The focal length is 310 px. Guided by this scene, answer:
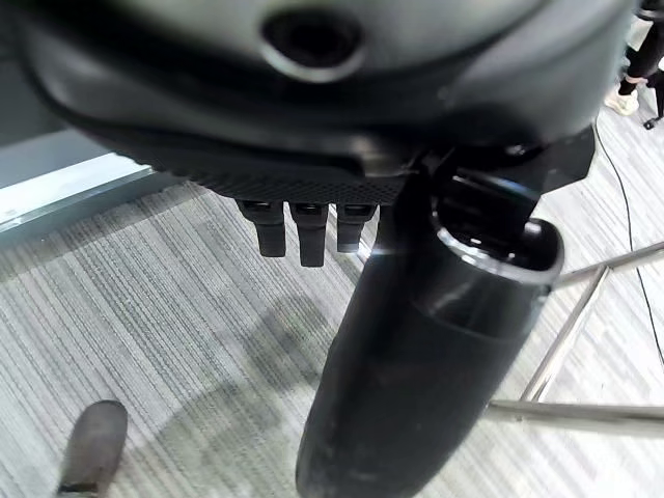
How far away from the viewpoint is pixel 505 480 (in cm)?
63.1

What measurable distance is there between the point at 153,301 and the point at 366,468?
577mm

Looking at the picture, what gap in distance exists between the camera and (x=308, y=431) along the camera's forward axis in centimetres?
9.5

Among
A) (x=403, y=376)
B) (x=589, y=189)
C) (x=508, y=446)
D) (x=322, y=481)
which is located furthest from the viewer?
(x=589, y=189)

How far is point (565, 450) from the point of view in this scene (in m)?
0.701

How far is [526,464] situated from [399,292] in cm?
81.4

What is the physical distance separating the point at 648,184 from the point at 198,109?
5.397ft

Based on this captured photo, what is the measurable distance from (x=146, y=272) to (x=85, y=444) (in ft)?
0.869

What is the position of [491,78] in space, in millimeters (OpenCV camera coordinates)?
(21, -27, 46)

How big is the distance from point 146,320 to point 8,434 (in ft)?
0.728

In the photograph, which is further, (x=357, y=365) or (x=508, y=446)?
(x=508, y=446)

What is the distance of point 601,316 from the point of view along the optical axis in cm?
88.1

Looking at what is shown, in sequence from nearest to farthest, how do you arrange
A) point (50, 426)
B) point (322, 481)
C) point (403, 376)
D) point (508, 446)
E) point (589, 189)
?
point (403, 376) → point (322, 481) → point (50, 426) → point (508, 446) → point (589, 189)

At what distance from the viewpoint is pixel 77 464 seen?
430 millimetres

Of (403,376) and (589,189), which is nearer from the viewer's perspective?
(403,376)

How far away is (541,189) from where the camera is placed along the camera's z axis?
58mm

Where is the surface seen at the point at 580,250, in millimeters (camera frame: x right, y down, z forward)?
(685, -32, 920)

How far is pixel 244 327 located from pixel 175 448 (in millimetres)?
204

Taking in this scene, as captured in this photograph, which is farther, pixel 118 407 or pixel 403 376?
pixel 118 407

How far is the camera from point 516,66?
1.75 inches

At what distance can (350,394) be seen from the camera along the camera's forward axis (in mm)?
74

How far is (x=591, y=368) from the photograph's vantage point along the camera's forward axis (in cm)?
80.2

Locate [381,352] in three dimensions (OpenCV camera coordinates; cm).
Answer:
(0.7, 1.9, 6.6)
